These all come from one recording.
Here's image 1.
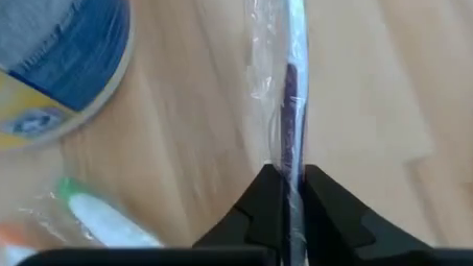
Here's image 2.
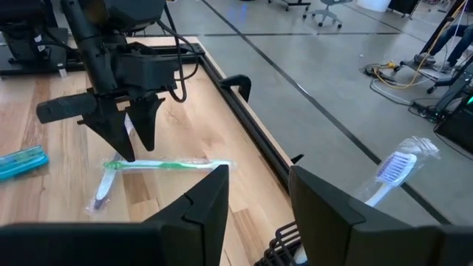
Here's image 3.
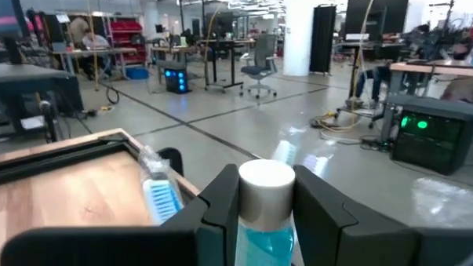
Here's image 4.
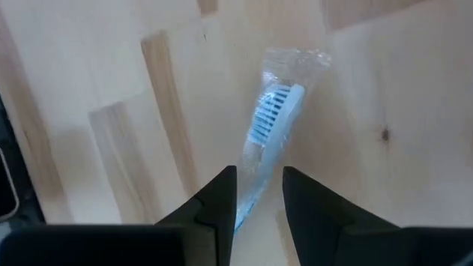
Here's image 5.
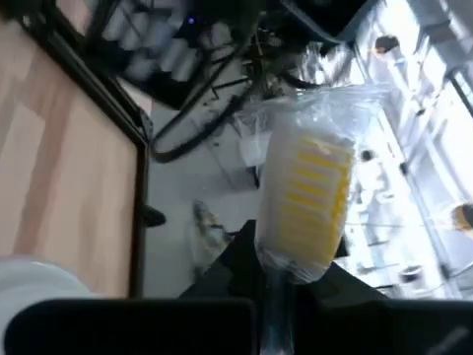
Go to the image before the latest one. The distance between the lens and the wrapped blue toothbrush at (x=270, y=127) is 11 centimeters.
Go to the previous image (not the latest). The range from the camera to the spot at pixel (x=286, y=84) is 11 centimeters.
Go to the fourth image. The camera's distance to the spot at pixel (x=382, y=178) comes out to 11 centimeters.
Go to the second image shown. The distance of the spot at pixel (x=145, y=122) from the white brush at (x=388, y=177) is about 29 centimeters.
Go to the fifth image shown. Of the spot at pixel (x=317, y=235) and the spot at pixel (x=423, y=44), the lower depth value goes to the spot at pixel (x=317, y=235).
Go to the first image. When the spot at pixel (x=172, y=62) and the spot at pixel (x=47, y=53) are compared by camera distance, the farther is the spot at pixel (x=172, y=62).
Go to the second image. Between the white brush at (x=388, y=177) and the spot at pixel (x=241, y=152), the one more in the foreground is the white brush at (x=388, y=177).
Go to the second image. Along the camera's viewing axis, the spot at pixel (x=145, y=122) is 34 centimeters out.
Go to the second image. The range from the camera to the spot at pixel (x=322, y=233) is 7 centimeters.
